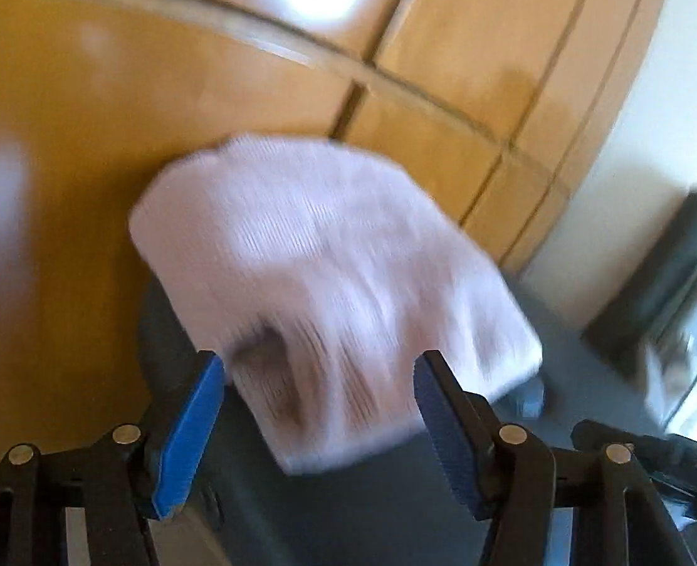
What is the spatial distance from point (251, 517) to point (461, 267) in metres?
0.24

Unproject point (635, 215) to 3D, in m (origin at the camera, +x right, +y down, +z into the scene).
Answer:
(1.010, -0.211, 1.054)

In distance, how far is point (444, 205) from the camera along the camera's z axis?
0.63 metres

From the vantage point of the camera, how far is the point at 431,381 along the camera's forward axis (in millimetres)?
106

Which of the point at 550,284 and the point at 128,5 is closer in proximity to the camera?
the point at 128,5

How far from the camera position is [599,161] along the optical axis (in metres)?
1.12

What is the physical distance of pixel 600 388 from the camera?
17.28 inches

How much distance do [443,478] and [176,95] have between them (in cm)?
33.3

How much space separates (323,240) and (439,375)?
0.17 m

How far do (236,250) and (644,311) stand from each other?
116.5 centimetres

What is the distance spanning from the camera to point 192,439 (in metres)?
0.09

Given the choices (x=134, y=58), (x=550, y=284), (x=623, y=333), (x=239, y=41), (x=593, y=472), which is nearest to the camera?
(x=593, y=472)

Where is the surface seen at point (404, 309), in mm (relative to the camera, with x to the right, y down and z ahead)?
(35, 17, 241)

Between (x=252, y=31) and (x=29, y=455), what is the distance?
1.023ft

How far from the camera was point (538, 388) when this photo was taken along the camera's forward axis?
1.208 ft

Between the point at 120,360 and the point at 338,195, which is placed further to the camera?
the point at 120,360

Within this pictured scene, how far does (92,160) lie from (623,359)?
1292mm

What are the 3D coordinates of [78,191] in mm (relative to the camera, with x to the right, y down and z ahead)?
(-216, -71, 247)

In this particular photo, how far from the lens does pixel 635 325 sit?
0.91 m

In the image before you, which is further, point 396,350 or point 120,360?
point 120,360

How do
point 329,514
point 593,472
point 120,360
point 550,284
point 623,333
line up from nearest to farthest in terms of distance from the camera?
point 593,472 → point 329,514 → point 120,360 → point 623,333 → point 550,284

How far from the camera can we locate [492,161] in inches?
25.16

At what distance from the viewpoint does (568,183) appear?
1031 mm
